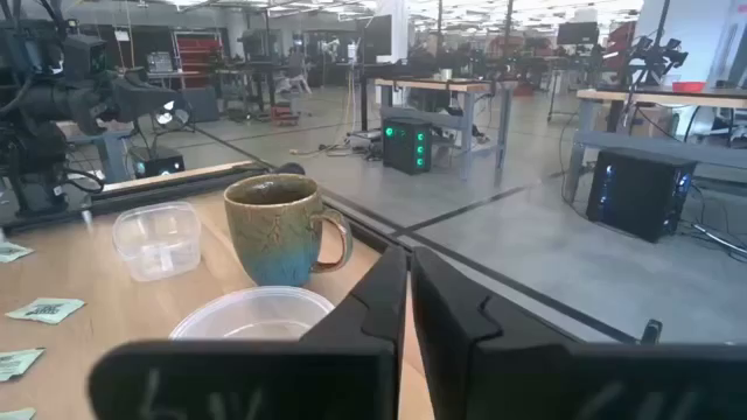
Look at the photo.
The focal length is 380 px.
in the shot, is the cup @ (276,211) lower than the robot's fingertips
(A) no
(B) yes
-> A
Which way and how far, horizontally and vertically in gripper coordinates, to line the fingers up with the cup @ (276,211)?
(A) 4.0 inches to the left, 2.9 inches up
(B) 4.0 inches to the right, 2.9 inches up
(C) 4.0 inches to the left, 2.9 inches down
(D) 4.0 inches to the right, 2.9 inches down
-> C
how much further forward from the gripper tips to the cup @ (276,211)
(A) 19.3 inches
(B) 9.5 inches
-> B
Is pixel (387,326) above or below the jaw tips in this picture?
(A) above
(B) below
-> B
